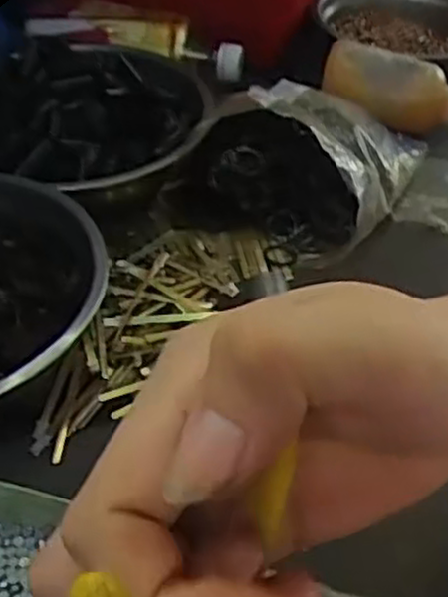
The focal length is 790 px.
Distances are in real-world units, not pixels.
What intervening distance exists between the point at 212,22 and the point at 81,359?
37.9 centimetres

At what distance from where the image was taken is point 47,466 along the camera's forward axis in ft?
1.358

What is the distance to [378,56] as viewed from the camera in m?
0.629

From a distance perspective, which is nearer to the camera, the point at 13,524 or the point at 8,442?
the point at 13,524

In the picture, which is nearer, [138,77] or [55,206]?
[55,206]

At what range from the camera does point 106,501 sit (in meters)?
0.165

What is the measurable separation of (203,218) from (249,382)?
0.388 m

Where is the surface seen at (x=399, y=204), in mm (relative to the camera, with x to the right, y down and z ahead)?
(130, -69, 584)

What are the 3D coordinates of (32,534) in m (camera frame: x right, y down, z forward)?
(-0.091, 0.113, 0.373)

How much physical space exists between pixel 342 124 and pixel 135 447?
430mm

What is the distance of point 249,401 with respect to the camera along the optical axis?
157mm

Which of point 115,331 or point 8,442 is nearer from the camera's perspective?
point 8,442

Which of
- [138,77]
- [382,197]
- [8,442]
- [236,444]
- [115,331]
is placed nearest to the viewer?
[236,444]

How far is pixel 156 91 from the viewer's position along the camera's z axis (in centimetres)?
58.4

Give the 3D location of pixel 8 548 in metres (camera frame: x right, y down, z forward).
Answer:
(-0.102, 0.119, 0.371)

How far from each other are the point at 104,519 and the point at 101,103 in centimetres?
45.0

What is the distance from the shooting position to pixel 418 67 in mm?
628

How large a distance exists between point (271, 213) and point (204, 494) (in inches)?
15.99

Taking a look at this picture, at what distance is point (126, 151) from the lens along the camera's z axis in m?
0.553

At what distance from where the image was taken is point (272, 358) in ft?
0.513

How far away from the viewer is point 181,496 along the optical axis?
0.162 m

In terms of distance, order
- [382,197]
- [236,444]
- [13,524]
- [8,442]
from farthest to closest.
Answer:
[382,197]
[8,442]
[13,524]
[236,444]

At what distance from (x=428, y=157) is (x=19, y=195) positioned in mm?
321
